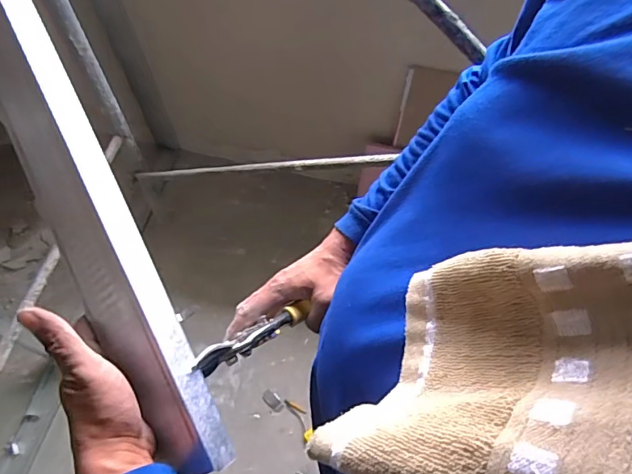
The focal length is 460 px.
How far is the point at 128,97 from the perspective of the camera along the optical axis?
1466mm

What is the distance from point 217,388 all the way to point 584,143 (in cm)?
127.6

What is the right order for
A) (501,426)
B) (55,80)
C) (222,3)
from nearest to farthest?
(501,426) → (55,80) → (222,3)

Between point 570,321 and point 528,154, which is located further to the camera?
point 528,154

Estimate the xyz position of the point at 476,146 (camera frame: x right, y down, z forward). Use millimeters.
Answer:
(96, -55, 275)

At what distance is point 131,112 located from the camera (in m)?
1.504

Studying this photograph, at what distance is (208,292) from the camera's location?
1441 mm

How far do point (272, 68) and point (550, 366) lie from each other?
53.72 inches

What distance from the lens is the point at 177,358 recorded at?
14.51 inches

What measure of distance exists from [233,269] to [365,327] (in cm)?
120.7

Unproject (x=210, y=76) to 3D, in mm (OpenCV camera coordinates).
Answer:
(-324, -493, 1420)

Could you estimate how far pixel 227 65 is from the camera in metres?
1.377

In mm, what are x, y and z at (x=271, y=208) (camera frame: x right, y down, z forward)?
(-153, -98, 1572)

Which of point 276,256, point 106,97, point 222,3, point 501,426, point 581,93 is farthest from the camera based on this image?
point 276,256

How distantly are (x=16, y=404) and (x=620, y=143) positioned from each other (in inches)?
60.27

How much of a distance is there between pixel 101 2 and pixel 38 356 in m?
0.979

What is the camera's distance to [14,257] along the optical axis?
1.476 m

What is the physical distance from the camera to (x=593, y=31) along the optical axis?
0.729 feet

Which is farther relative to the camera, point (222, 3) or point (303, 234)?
point (303, 234)

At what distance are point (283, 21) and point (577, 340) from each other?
4.097ft

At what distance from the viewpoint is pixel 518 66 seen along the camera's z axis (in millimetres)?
257

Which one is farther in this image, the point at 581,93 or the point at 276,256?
the point at 276,256

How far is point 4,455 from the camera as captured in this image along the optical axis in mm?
1230
